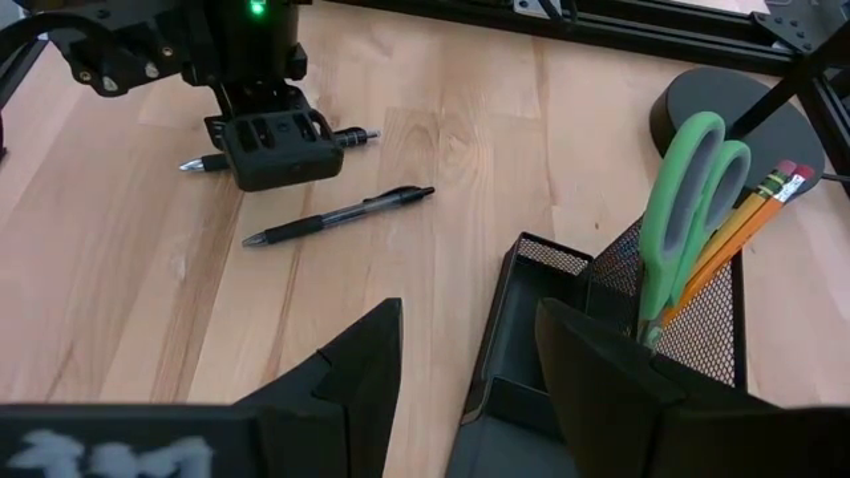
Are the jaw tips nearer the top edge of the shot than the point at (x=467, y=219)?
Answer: No.
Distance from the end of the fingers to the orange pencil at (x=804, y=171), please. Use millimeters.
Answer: The fingertips are 211 millimeters from the orange pencil at (x=804, y=171).
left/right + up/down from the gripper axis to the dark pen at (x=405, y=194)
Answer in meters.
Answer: The in-plane displacement from the gripper axis to the dark pen at (x=405, y=194) amounts to 0.027 meters left and 0.025 meters down.
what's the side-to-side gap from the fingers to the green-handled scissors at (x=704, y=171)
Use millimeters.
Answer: For the green-handled scissors at (x=704, y=171): 113 millimeters right.
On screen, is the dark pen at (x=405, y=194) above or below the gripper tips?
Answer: The dark pen at (x=405, y=194) appears above the gripper tips in the image.
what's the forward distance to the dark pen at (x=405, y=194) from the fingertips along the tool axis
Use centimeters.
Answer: About 21.8 centimeters.
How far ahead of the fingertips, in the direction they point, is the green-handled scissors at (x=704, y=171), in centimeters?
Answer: About 9.4 centimeters along the axis.
